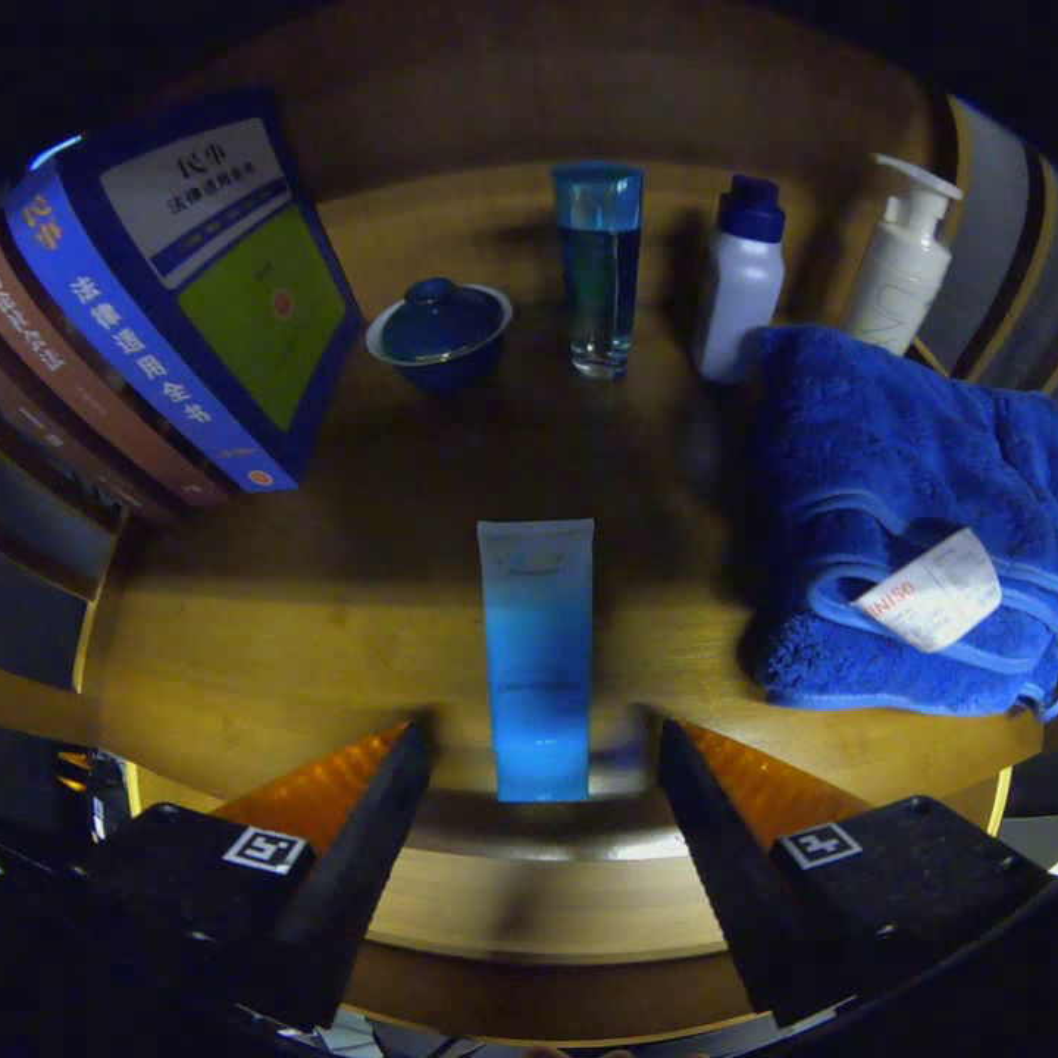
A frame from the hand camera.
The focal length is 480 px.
1. If the blue cap located at <609, 215> and the white pump bottle located at <902, 306> got mixed up and traded places, where would the white pump bottle located at <902, 306> sit relative to the blue cap located at <609, 215> afterward, left or right?
left
2. Pushing the white pump bottle located at <902, 306> away from the blue tube: left or right, camera view?
right
3. If you pull the blue towel located at <902, 445> toward the centre of the photo, on which side of it are you, left or right?
left
4. Measuring in pixels up from the bottom edge of the photo, is the blue tube at a lesser height than the white pump bottle located at <902, 306>?
yes
5. Which of the blue tube or the blue cap located at <609, 215> has the larger y coordinate if y increases upward in the image?
the blue cap
